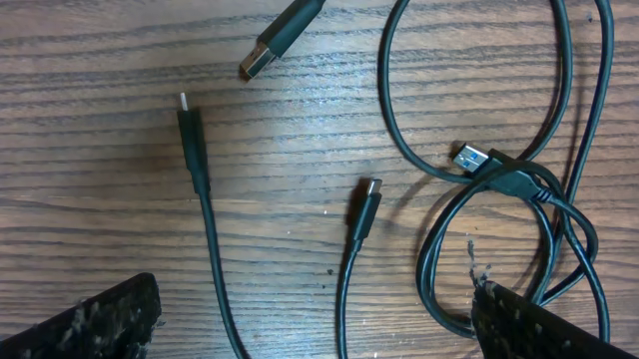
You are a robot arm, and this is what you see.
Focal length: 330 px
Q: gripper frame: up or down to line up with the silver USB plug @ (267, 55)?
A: up
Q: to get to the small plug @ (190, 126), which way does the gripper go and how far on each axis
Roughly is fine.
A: 51 millimetres left / 35 millimetres up / 55 millimetres forward
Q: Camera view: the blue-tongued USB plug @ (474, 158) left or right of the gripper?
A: right
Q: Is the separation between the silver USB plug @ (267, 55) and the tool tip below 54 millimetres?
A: no
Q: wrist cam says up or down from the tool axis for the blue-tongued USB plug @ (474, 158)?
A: up
